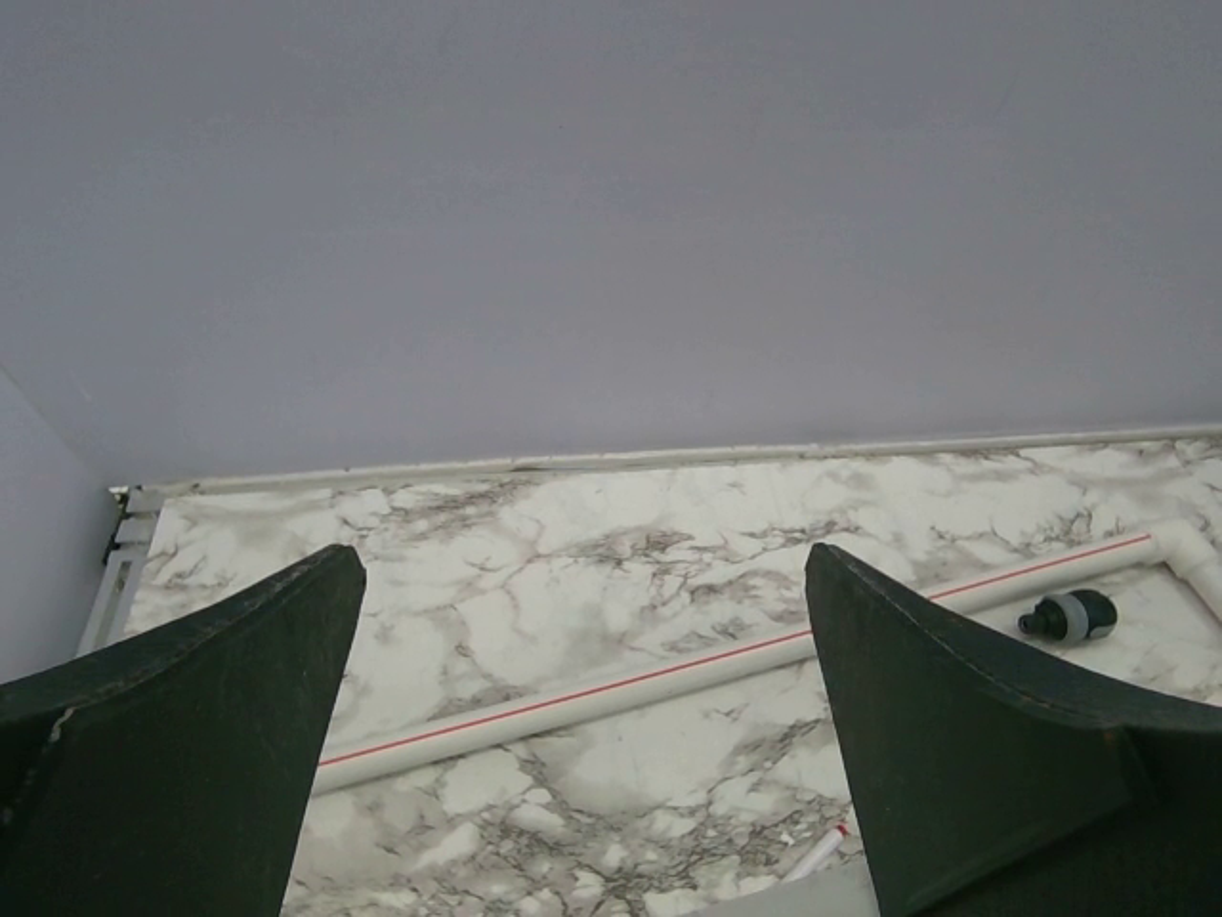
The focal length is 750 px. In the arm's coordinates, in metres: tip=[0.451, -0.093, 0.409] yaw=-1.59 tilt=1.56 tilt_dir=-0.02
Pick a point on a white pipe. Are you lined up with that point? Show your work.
White pipe: pixel (426, 744)
Going straight down, the gripper lands at: (567, 905)
Gap right in the image ≈ -0.098 m
Gap up in the image ≈ 0.091 m
Image right, in the arm's axes = (cos(yaw), sin(yaw)) = (cos(-1.59), sin(-1.59)) = (-0.019, -1.000)
Image up, in the arm's axes = (-sin(yaw), cos(yaw)) = (1.000, -0.019)
Move = gap right × image right + gap up × image up = -0.098 × (-0.019, -1.000) + 0.091 × (1.000, -0.019) = (0.093, 0.096) m
New position = tip + move = (0.451, -0.093) + (0.093, 0.096) = (0.544, 0.003) m
Length of the move = √(0.093² + 0.096²) = 0.134 m
Lined up (within 0.02 m)? 0.134 ≥ 0.02, so no
